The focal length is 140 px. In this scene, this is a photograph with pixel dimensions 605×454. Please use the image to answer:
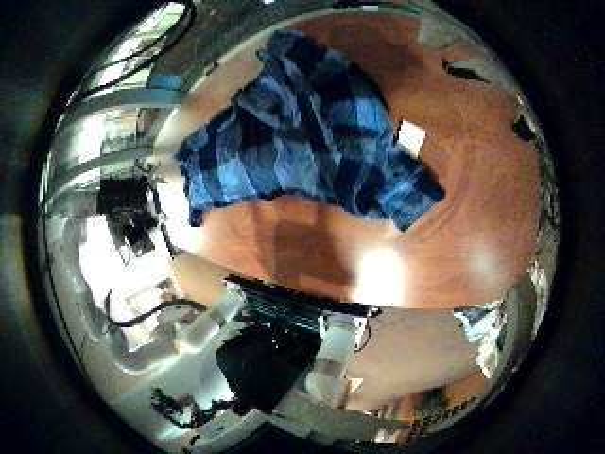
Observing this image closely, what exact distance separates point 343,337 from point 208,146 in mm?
601

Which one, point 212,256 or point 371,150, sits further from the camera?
point 212,256

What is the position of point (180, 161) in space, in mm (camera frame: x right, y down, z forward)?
(-345, -182, 324)

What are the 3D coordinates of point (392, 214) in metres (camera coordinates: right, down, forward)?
(0.121, -0.011, 0.161)

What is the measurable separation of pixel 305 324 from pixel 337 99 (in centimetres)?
60.6

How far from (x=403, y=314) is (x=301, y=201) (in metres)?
1.456

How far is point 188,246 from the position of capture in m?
0.574

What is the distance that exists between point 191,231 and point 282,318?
49.9 cm

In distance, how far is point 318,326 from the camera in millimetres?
413

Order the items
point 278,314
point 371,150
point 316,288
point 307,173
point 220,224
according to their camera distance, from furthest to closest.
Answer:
point 278,314
point 220,224
point 316,288
point 307,173
point 371,150

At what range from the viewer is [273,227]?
29.4 cm

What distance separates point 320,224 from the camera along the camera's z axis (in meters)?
0.244

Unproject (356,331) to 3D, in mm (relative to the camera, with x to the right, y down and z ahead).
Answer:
(171, 316, 332)

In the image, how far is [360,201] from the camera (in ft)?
0.553

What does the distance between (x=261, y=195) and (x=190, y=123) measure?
39.6 centimetres

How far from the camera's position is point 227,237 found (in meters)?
0.381

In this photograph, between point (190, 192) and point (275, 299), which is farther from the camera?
point (275, 299)

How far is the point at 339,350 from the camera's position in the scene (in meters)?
0.281

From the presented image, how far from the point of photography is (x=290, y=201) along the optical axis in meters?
0.258

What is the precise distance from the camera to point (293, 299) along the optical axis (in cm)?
43.3

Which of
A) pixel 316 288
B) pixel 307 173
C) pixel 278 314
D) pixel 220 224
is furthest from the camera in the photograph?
pixel 278 314

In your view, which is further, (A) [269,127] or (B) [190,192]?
(B) [190,192]

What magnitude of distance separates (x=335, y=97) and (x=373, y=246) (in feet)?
0.778
